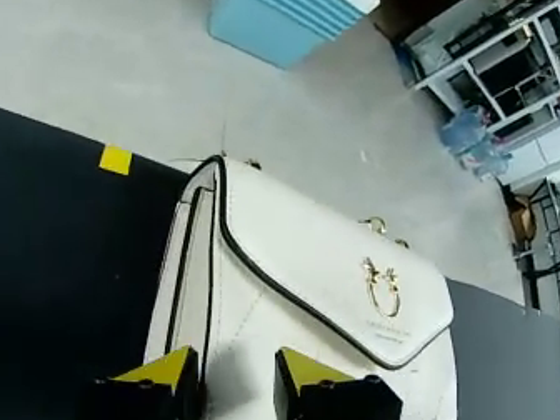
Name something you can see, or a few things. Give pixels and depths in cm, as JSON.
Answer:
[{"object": "bag", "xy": [320, 307], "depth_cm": 14.0}]

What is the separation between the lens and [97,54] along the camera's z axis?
3.457 feet

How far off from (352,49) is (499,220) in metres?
2.897

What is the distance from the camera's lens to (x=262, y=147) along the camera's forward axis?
1417 mm

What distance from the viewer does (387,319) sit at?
0.166 meters

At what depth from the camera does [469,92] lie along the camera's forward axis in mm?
3480

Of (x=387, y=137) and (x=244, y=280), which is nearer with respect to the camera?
(x=244, y=280)

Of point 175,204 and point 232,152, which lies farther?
point 232,152

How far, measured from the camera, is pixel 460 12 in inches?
104.24

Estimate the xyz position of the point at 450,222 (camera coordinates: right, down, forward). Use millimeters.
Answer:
(1353, 84, 2556)

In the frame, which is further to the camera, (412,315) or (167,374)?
(412,315)

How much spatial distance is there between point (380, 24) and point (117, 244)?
402.0cm

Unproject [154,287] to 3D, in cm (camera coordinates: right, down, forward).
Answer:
(-6.1, 3.8, 16.2)

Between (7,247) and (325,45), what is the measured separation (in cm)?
245.5

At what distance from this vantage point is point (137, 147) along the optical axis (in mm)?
1037

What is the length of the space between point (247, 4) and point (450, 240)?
6.953 ft

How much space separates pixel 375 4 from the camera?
1.267 meters

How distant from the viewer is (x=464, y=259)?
99.83 inches
